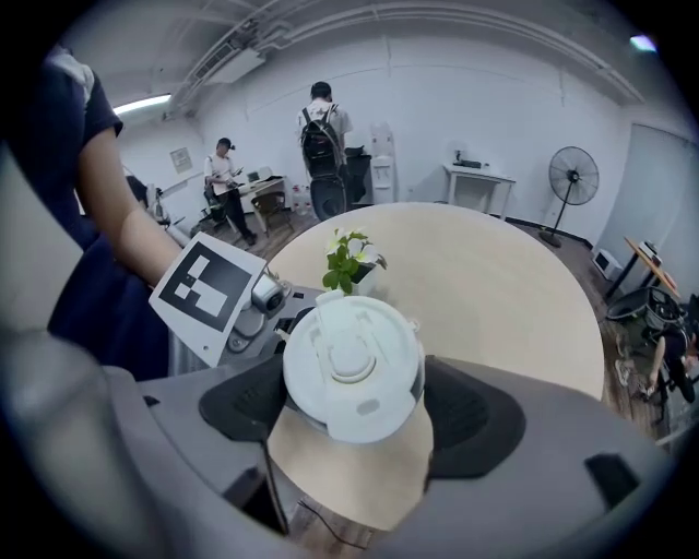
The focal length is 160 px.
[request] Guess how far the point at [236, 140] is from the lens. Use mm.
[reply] 2222 mm
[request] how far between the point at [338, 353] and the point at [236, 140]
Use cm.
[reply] 404 cm
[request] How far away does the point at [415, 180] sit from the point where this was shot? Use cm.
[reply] 204 cm
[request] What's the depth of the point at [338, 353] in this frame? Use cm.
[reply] 8 cm
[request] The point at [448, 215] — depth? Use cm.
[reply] 58 cm
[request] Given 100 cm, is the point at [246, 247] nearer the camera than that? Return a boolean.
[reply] false
